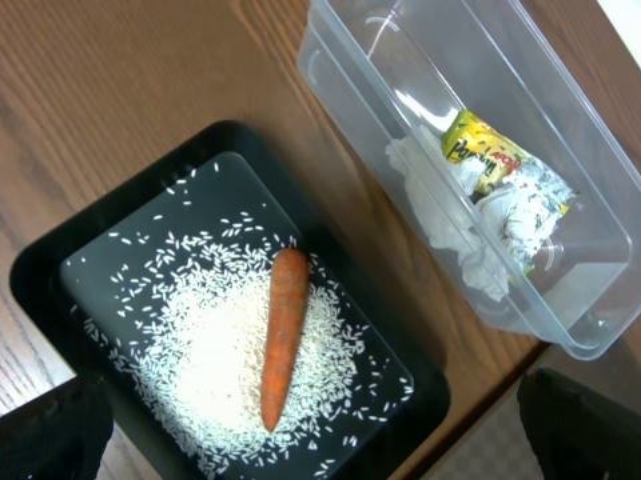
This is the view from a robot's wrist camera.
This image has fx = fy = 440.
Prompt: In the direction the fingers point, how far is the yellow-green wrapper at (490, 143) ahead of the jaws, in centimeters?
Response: 28.0 cm.

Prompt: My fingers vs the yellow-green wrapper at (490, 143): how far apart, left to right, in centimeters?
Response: 14.5 cm right.

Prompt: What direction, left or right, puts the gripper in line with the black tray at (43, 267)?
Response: Left.

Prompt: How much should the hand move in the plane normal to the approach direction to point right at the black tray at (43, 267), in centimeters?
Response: 18.0 cm left; 7.1 cm down.

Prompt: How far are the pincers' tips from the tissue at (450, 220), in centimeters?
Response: 23.4 cm.

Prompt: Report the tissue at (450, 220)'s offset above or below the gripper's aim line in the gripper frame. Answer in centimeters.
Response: 4.8 cm down.

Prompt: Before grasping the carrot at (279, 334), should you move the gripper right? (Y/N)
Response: N.

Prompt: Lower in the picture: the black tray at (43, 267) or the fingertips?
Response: The fingertips.

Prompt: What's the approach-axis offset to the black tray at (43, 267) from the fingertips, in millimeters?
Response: 180 mm.

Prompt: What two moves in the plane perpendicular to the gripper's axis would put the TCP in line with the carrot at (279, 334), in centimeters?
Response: 2.3 cm left; 12.4 cm down.

